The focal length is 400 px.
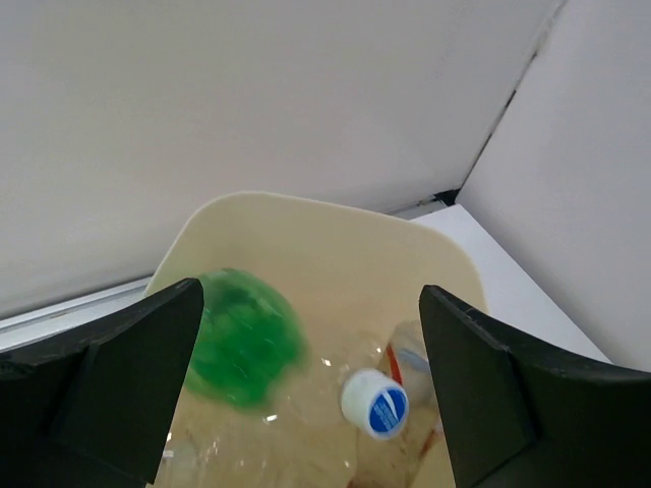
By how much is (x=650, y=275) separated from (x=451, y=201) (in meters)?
0.343

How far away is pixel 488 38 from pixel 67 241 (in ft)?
1.837

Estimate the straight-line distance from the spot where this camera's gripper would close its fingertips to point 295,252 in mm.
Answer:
181

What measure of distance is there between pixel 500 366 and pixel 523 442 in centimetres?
1.4

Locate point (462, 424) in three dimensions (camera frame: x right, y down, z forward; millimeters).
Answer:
(35, 46, 103)

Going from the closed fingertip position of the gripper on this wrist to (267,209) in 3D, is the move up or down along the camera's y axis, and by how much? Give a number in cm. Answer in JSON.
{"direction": "up", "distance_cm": 4.4}

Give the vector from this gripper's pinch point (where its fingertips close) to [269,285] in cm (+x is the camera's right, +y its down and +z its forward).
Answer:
(-4.3, 1.6, 20.0)

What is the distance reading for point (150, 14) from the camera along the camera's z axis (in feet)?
1.019

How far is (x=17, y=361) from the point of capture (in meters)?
0.073

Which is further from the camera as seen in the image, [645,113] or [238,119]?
[645,113]

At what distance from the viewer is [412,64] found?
0.478 m

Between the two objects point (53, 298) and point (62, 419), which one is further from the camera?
point (53, 298)

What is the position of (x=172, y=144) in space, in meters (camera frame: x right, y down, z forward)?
(-0.157, -0.105, 0.408)

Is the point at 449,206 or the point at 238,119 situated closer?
the point at 238,119

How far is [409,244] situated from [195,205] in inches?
11.53

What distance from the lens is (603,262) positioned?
0.558 m

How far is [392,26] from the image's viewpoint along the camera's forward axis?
42.5 cm

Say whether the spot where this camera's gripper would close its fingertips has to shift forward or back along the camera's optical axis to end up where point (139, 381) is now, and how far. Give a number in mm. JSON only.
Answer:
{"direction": "back", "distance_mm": 47}

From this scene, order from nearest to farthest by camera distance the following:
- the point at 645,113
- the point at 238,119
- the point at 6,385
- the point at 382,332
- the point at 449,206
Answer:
the point at 6,385, the point at 382,332, the point at 238,119, the point at 645,113, the point at 449,206

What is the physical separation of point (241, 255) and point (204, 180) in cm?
18.7

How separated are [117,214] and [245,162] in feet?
0.504

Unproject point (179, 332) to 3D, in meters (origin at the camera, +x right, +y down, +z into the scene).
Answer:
(-0.048, 0.028, 0.130)

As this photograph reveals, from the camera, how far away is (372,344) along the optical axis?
1.280 ft

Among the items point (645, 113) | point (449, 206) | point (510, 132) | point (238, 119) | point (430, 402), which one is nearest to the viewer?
point (430, 402)

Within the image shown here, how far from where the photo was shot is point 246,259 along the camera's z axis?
1.051 ft

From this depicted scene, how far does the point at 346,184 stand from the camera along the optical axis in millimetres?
595

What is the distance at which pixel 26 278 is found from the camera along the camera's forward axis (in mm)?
446
